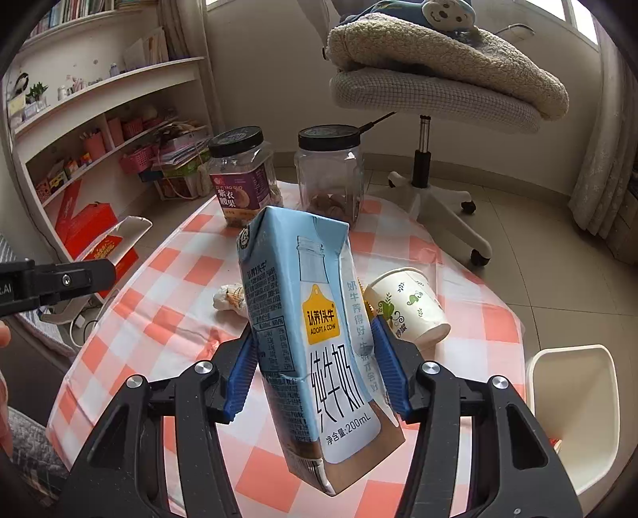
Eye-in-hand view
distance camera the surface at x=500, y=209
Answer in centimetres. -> 86.8 centimetres
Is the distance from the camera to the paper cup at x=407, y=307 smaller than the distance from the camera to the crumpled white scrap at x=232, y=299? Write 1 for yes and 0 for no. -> 1
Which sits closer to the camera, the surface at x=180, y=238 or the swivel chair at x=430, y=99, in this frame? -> the swivel chair at x=430, y=99
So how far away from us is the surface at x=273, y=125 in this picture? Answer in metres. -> 1.148 metres
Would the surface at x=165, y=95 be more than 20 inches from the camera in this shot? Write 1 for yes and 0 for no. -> 1
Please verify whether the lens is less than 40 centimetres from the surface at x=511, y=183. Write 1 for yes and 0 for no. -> 0
